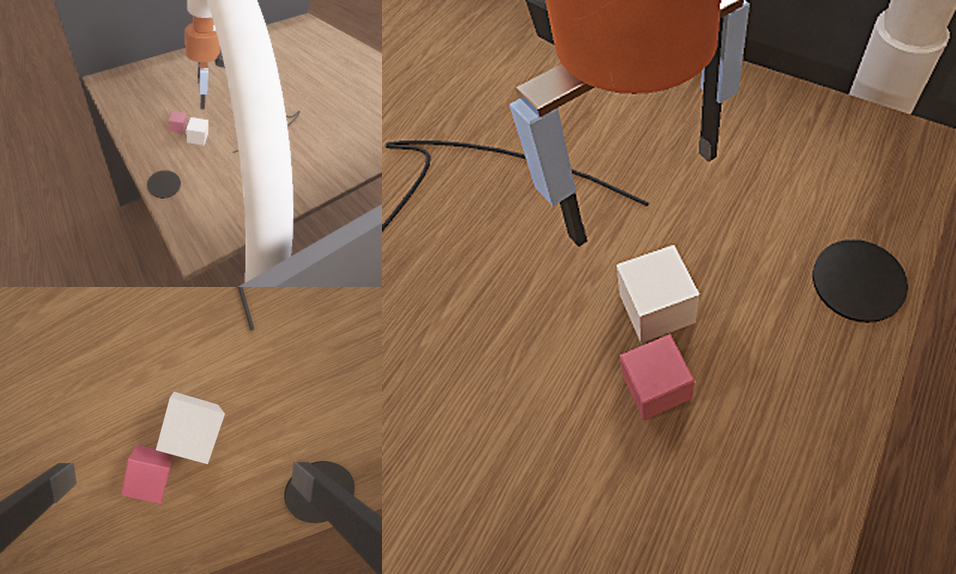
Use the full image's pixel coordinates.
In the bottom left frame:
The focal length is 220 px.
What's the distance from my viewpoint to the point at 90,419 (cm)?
Roughly 26.4 centimeters.
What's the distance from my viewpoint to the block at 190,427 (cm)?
Roughly 21.2 centimeters.
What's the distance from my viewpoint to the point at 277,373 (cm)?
Roughly 25.1 centimeters.
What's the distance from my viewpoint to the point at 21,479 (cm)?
Roughly 28.5 centimeters.
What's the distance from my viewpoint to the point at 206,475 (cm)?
Roughly 28.5 centimeters.
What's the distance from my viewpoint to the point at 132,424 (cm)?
Roughly 26.6 centimeters.
